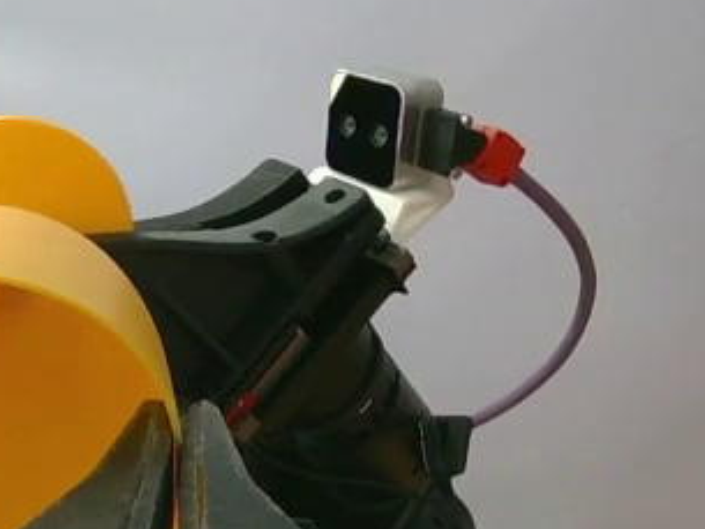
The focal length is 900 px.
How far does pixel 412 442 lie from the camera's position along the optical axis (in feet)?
1.26

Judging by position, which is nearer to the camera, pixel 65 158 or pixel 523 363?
pixel 65 158

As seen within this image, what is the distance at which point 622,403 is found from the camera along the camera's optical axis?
68.9 cm

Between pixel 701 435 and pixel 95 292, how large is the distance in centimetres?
61.8

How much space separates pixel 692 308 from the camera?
25.40 inches

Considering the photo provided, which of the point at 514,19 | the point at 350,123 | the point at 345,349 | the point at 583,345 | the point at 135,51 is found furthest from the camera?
the point at 135,51

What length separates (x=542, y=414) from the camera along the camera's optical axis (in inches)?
28.25

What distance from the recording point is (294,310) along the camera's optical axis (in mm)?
307

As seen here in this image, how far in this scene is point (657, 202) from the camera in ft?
2.06

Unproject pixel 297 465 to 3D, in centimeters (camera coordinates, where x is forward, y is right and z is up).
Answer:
(37.2, -2.3, -8.4)

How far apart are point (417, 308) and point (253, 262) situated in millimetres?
435

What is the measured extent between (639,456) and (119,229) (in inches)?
20.90

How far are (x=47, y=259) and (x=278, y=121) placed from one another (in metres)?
0.58

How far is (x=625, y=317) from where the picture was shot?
664mm

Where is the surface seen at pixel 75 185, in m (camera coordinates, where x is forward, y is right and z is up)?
(0.265, -0.084, 0.024)

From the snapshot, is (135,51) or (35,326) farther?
(135,51)

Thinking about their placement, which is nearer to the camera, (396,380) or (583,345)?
(396,380)

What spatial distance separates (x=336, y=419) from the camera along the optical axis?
0.34 m

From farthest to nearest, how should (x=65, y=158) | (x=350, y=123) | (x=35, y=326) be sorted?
1. (x=350, y=123)
2. (x=65, y=158)
3. (x=35, y=326)

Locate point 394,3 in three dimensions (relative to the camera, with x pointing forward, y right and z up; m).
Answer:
(0.646, 0.027, 0.181)

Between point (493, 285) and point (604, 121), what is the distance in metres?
0.14

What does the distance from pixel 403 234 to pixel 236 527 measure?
263 mm

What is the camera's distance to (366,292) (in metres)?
0.32
